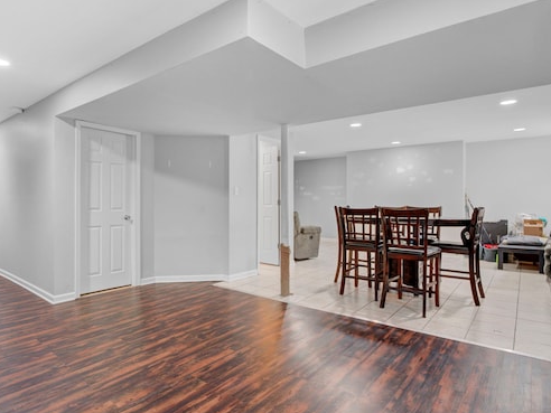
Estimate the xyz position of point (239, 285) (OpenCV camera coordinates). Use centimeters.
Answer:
(-50, 106, 452)

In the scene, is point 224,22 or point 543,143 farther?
point 543,143

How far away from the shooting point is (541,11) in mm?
1832

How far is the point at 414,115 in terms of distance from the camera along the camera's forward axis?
525 cm

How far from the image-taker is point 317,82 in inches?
108

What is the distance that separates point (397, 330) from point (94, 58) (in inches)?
138

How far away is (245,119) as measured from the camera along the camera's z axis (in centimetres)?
384

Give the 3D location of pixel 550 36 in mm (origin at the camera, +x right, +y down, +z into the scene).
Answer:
(1553, -972, 2081)

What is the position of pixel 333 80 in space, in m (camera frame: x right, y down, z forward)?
(0.44, -0.98, 2.68)

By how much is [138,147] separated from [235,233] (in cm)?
178

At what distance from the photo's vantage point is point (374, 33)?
85.2 inches

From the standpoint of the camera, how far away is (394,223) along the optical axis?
13.4ft

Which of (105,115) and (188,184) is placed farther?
(188,184)

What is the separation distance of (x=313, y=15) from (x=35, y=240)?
13.1 ft

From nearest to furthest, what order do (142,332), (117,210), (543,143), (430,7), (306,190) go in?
(430,7)
(142,332)
(117,210)
(543,143)
(306,190)

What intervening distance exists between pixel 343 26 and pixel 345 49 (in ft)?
0.53

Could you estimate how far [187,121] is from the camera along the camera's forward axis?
3.83 m

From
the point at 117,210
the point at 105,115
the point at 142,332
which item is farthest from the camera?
the point at 117,210

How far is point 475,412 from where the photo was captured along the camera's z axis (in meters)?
1.95

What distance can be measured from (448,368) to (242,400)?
1430 mm

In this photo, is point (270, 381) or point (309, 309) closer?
point (270, 381)

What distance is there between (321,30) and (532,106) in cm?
414

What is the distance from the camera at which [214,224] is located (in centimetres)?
480
